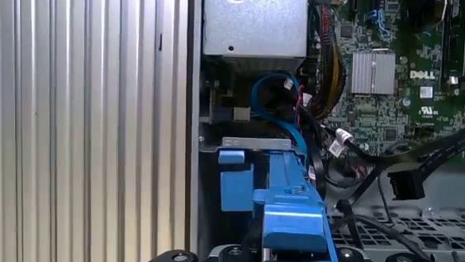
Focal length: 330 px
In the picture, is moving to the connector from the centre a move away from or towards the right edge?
Towards.
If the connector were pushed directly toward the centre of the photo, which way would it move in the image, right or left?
Left.
